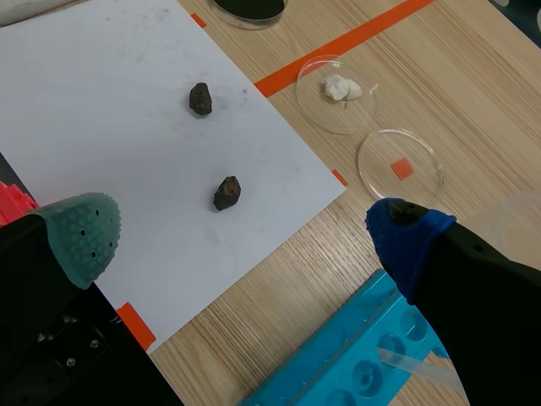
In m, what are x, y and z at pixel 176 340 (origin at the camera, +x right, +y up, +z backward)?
(-0.072, -0.100, -0.237)

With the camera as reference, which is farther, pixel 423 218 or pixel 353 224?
pixel 353 224

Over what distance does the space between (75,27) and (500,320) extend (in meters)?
0.38

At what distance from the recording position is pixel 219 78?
321 mm

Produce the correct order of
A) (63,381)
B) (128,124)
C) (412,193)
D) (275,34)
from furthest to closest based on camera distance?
(275,34), (412,193), (128,124), (63,381)

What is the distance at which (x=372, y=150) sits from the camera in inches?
13.10

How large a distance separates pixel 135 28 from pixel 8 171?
0.17m

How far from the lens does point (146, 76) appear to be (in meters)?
0.30

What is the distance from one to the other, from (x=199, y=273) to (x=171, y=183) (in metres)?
0.08

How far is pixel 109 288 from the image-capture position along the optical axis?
0.783 feet

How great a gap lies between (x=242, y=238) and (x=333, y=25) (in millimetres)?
274

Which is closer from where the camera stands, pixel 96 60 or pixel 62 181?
pixel 62 181

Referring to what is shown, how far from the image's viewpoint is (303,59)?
13.90 inches

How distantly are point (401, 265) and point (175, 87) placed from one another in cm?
27.6

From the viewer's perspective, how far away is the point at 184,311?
0.24 meters

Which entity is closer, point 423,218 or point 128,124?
point 423,218

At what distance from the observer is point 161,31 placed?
1.066 ft

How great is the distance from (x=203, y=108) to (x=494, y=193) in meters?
0.31

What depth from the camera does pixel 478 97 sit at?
395mm

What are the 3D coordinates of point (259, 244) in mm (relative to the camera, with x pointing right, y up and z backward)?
(-14, -35, -275)

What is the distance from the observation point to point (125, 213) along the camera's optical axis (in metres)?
0.26

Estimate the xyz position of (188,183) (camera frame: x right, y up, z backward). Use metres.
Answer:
(-0.073, 0.015, -0.279)

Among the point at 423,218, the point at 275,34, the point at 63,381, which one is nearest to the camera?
the point at 423,218
